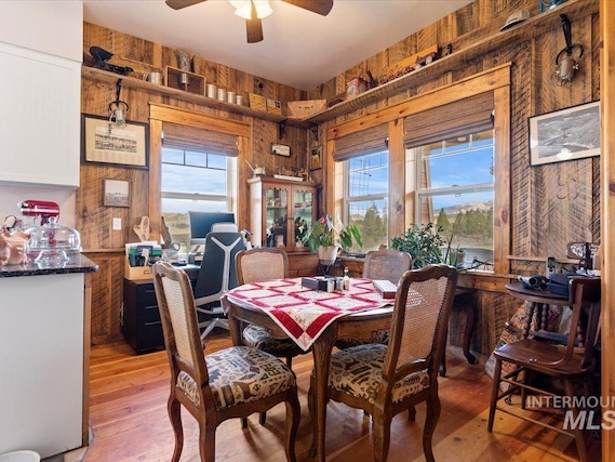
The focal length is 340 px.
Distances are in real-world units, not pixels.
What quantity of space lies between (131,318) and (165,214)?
45.3 inches

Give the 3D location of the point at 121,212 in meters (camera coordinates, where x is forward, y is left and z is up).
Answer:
(3.41, 1.85, 0.18)

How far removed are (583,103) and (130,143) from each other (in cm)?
382

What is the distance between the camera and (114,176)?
337 cm

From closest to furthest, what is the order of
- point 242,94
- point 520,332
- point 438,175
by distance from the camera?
1. point 520,332
2. point 438,175
3. point 242,94

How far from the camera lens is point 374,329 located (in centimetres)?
149

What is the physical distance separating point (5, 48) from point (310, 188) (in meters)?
3.08

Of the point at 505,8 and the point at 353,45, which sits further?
the point at 353,45

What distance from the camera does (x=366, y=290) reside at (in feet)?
6.33

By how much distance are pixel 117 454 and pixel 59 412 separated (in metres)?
0.34

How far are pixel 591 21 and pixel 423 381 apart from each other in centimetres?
256

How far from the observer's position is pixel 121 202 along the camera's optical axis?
339cm

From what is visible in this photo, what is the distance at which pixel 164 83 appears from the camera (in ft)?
11.7

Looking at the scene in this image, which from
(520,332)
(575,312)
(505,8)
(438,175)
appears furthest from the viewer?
(438,175)

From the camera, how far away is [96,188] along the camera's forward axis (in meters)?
3.28

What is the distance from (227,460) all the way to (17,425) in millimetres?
942

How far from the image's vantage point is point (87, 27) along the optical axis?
3.25 metres

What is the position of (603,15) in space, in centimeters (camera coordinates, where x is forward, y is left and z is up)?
(86, -77, 56)

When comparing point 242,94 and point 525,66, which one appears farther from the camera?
point 242,94

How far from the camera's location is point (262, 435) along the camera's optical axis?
1.82 metres

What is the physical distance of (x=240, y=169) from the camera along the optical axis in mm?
4187

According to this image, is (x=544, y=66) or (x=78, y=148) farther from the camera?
(x=78, y=148)

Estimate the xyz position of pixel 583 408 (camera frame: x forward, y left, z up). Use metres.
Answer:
(1.78, -1.48, -0.95)
